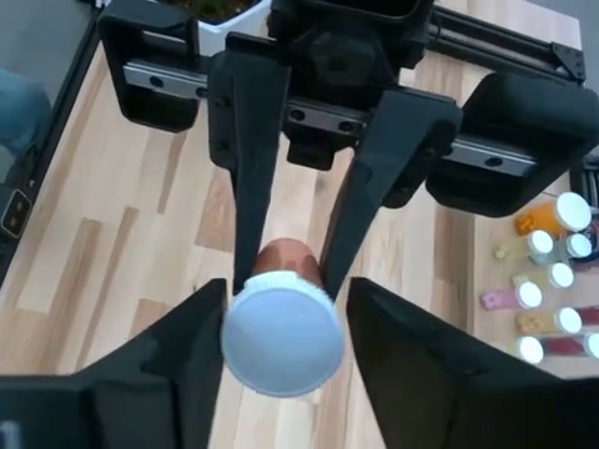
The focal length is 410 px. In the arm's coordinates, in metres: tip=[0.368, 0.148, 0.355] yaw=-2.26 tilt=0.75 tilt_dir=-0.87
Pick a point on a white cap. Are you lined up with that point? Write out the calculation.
White cap: at (281, 337)
Spot straight below the gripper: (291, 296)
Gap right in the picture ≈ -0.006 m
Gap up in the picture ≈ -0.013 m
Picture right, in the arm's axes = (cos(yaw), sin(yaw)) = (cos(-2.26), sin(-2.26)) = (-0.636, -0.772)
Picture up, in the arm's axes = (-sin(yaw), cos(yaw)) = (0.772, -0.636)
Move = gap right * picture right + gap up * picture up = -0.006 * (-0.636, -0.772) + (-0.013) * (0.772, -0.636) = (-0.006, 0.013) m
New position = tip + move = (0.368, 0.148) + (-0.006, 0.013) = (0.362, 0.161) m
Distance to move = sqrt((-0.006)^2 + 0.013^2) = 0.014 m
Lined up (within 0.02 m)? 0.014 < 0.02, so yes
